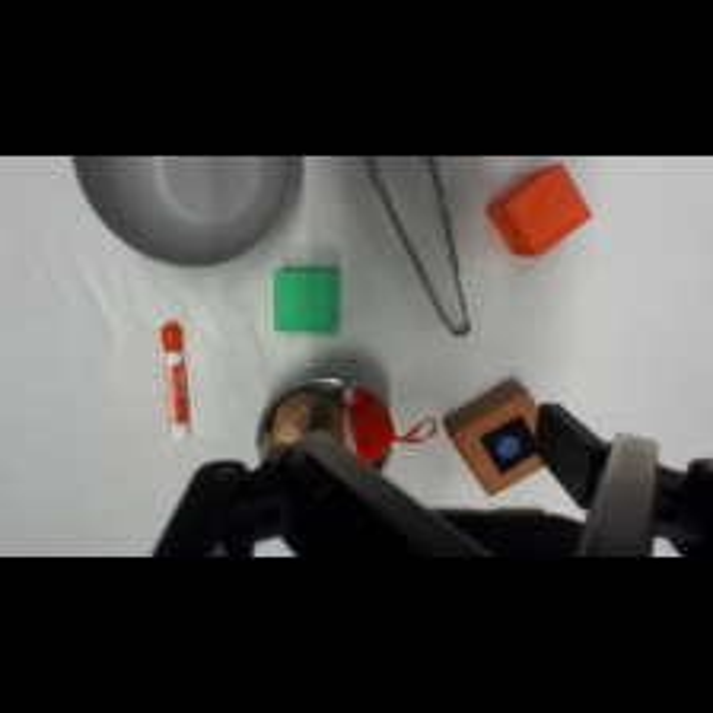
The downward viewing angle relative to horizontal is 76°.
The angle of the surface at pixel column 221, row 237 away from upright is 38°.
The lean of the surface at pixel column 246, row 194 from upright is 87°.
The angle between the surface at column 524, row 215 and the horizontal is 4°.
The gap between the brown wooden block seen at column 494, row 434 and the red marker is 28cm.
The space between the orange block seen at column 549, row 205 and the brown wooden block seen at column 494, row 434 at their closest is 13cm.
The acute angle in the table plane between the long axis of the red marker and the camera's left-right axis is 88°.
